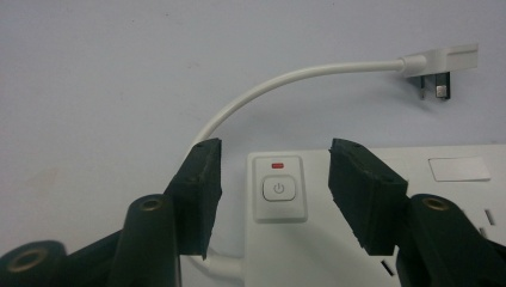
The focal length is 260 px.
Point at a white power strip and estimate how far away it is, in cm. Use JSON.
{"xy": [304, 252], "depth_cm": 13.2}
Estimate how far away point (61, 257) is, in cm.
5.5
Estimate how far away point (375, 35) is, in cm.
23.4
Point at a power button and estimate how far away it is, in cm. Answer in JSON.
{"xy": [278, 184], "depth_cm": 14.6}
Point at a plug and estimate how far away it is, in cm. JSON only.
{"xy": [436, 62], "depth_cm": 17.4}
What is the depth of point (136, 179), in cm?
18.1
